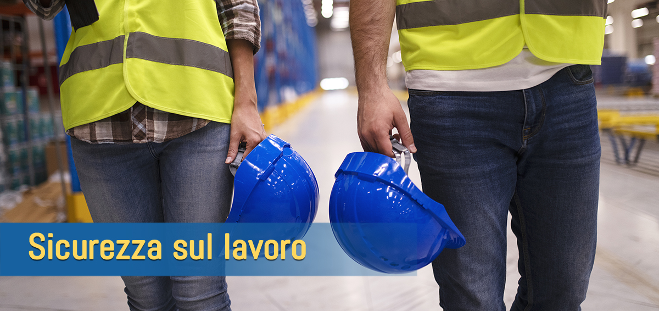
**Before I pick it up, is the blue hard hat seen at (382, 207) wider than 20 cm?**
yep

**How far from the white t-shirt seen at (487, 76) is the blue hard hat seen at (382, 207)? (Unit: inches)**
Around 14 in.

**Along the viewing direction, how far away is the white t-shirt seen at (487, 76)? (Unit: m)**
1.02 m.

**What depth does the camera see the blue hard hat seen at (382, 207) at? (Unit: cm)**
93 cm, roughly.

